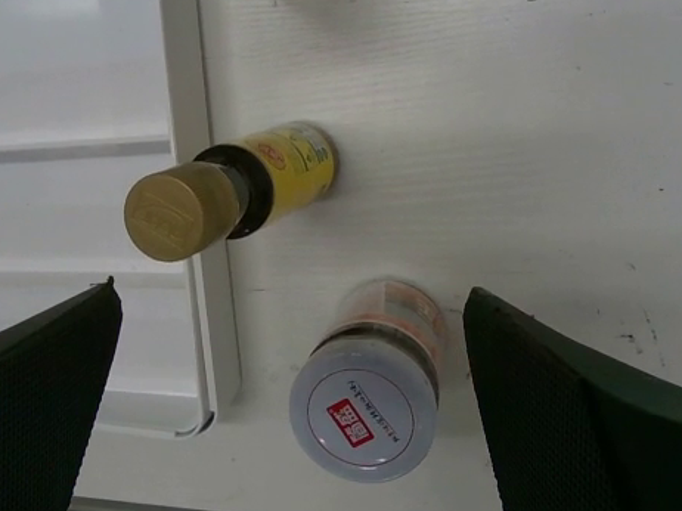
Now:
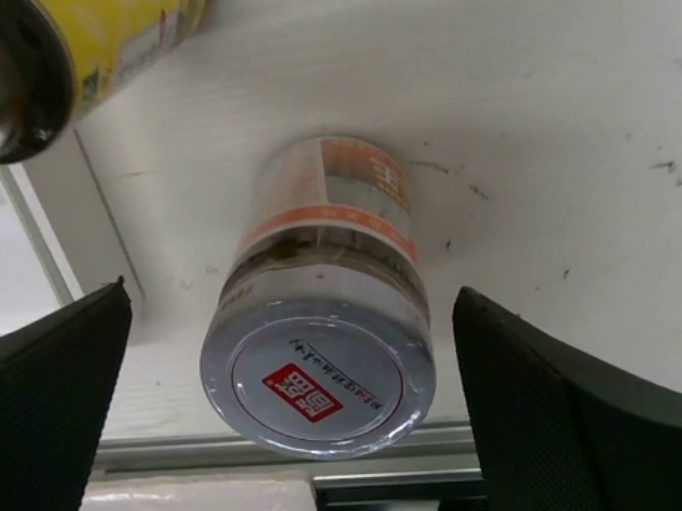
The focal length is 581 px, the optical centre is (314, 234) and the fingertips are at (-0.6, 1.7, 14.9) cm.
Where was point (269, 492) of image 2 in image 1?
out of view
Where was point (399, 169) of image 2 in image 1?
[435, 309]
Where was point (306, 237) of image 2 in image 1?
[366, 326]
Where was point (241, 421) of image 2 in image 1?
[308, 440]
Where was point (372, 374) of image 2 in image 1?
[396, 414]
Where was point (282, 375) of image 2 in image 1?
[339, 407]
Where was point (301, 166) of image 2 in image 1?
[371, 294]
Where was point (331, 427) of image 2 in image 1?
[364, 453]
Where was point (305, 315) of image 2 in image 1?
[360, 366]
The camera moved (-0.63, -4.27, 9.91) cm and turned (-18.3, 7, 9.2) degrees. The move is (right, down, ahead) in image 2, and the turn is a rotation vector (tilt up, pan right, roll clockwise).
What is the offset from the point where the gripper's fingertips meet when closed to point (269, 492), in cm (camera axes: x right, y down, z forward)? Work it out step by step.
Same point in image 1: out of view, so can't triangulate
Estimated depth ≈ 32.6 cm
Right of the camera = (x - centre x) * depth / focal length = (269 - 314) * 32.6 / 581 = -2.5 cm
Down from the camera = (y - centre y) * depth / focal length = (492 - 234) * 32.6 / 581 = 14.5 cm
Offset = (right, down, depth) - fingertips = (-2.5, 14.5, 32.6) - (-0.6, 1.7, 14.9) = (-1.9, 12.8, 17.7) cm
Would closing now pinch that exact spot? no
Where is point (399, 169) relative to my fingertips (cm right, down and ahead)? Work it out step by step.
Same point in image 1: (435, 309)
Lens distortion: small
Corrected for the turn = (435, 309) rotated by (18.3, -7, -9.2) degrees = (359, 108)
Shift in y = 108 - 169 = -61 px
Pixels from centre = 108 - 234 = -126 px
Depth = (focal length * move down - pixels from centre * move ahead) / shift = (581 * (-4.27) - (-126) * 9.91) / (-61) = (-2480.87 - (-1248.66)) / (-61) = -1232.21 / (-61) = 20.2 cm
Right of the camera = (x - centre x) * depth / focal length = (399 - 314) * 20.2 / 581 = 3.0 cm
Down from the camera = (y - centre y) * depth / focal length = (169 - 234) * 20.2 / 581 = -2.3 cm
Offset = (right, down, depth) - fingertips = (3.0, -2.3, 20.2) - (-0.6, 1.7, 14.9) = (3.6, -4.0, 5.3) cm
Would closing now pinch that exact spot? no
